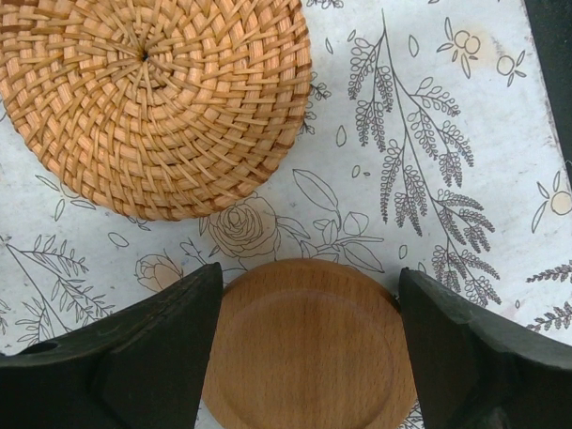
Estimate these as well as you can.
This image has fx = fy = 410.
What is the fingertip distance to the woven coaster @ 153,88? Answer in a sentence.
The gap is 86 millimeters.
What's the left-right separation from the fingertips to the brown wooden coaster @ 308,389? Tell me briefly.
1 millimeter to the left, roughly.
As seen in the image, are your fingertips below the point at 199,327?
No.
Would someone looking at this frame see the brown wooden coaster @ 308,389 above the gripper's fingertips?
No.
